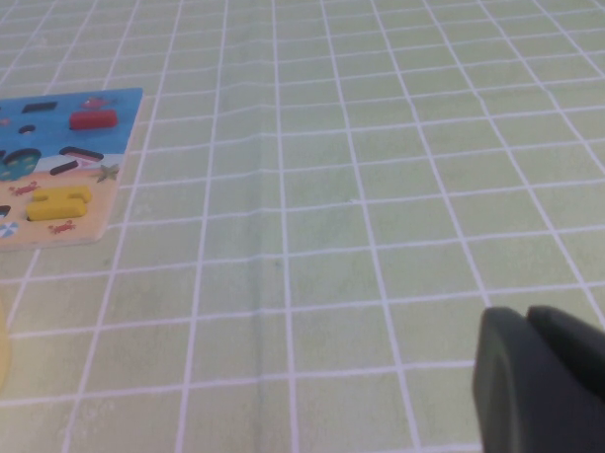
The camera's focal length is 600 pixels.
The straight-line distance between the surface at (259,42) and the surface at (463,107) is 20.9 centimeters.
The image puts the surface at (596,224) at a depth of 32.6 centimeters.
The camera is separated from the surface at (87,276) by 33.6 centimeters.
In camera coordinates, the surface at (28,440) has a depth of 25.9 centimeters.
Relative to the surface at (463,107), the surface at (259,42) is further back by 11.6 centimeters.
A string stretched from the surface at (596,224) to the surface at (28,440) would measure 30.0 centimeters.
